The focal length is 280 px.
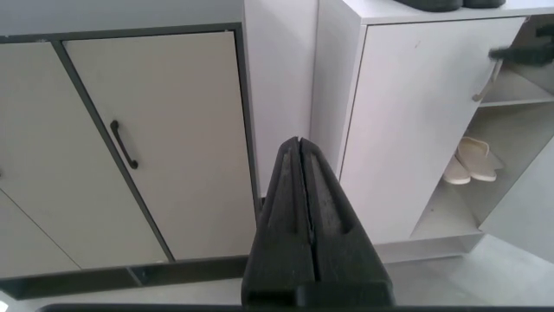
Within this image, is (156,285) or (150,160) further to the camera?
(156,285)

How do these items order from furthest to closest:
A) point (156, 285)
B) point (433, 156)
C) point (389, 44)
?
point (156, 285)
point (433, 156)
point (389, 44)

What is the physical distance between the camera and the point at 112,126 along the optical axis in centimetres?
46.3

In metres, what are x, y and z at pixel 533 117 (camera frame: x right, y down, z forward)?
(0.597, -0.097, 0.648)

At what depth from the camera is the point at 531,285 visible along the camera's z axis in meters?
0.84

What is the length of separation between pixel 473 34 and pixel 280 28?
1.265ft

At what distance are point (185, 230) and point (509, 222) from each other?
840 millimetres

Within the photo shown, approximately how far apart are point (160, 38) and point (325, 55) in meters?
0.36

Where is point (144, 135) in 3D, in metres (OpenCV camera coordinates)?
(-0.229, -0.041, 0.490)

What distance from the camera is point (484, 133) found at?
790mm

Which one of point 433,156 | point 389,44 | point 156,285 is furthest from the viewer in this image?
point 156,285

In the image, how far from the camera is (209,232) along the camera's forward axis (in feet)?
2.26

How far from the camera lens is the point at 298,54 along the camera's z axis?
70.0cm

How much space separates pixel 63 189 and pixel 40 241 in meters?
0.20

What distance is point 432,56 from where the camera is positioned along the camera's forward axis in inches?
17.90

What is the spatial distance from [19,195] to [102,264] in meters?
0.28

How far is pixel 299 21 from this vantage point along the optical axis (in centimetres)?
65.1

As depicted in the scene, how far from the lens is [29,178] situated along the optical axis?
52.2 cm

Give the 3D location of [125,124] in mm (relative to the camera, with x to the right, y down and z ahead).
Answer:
(-250, -58, 470)

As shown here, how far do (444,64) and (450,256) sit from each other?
28.27 inches

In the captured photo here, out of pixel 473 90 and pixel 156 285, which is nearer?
pixel 473 90

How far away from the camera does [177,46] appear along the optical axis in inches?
15.80
